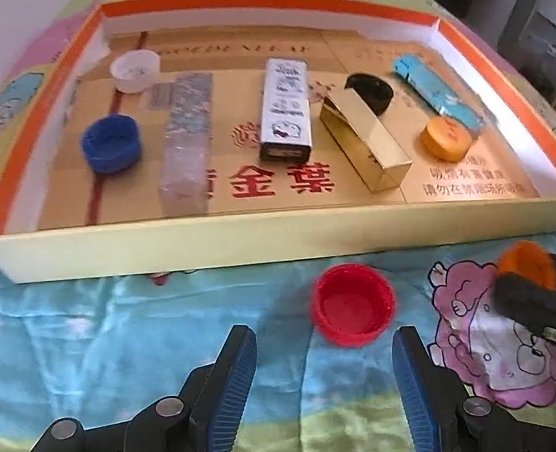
Distance of the spot at pixel column 166, row 423 from the lens?

2.8 inches

Can you see whether the spot at pixel column 356, row 30 or the spot at pixel column 208, row 369 is farther from the camera?

the spot at pixel column 356, row 30

From this vantage point, how far off is the spot at pixel column 438, row 269?

6.1 inches

I want the one farther from the camera, the spot at pixel column 51, row 157 or the spot at pixel column 387, row 94.

the spot at pixel column 387, row 94

Estimate the distance from the camera to the spot at pixel column 73, row 65.

7.8 inches

